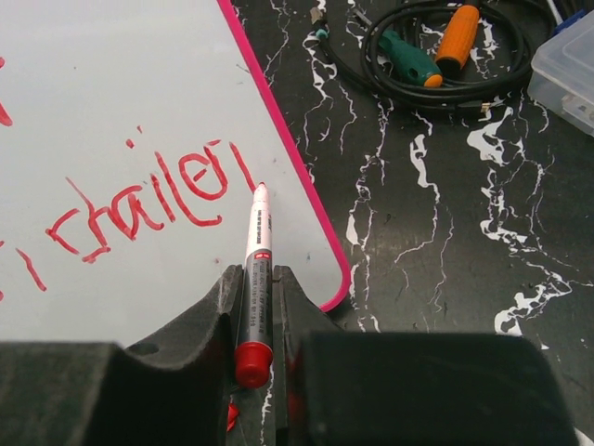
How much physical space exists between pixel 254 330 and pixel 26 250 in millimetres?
185

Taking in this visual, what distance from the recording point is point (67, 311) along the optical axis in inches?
9.46

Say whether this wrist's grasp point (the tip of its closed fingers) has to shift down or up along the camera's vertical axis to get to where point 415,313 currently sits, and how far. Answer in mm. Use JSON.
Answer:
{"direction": "down", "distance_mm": 44}

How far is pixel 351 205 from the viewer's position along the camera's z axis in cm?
33.1

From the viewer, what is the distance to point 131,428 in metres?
0.04

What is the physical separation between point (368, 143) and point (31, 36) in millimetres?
254

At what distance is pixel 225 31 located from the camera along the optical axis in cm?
20.3

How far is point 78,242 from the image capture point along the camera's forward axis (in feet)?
0.75

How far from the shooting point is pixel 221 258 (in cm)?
24.4

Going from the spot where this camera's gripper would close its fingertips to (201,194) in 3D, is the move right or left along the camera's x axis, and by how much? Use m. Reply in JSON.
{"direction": "left", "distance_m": 0.040}

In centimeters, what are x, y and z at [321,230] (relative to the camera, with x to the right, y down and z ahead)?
(1.5, 0.5, 25.0)

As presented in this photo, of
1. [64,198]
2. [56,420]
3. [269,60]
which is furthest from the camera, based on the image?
[269,60]

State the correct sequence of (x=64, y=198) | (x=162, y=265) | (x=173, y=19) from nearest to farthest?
(x=173, y=19) < (x=64, y=198) < (x=162, y=265)

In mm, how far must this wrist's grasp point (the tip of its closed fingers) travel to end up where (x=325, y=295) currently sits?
126

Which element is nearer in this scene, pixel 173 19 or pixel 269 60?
pixel 173 19

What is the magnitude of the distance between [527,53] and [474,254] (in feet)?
0.63

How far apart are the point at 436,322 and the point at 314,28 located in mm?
330

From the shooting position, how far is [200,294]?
0.25 meters

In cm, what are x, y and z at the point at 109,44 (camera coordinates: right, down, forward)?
(-9.4, -8.9, 19.6)

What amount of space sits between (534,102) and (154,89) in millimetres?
301

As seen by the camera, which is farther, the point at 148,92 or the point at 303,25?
the point at 303,25

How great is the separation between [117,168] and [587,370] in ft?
0.98

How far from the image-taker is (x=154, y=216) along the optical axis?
0.23 metres

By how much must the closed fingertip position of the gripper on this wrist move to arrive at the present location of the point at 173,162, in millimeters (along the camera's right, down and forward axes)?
(-54, -53, 72)

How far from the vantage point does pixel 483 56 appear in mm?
372

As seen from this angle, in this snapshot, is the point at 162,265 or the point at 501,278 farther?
the point at 501,278

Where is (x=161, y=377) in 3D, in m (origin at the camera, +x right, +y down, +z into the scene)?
(-0.016, 0.018, 0.045)
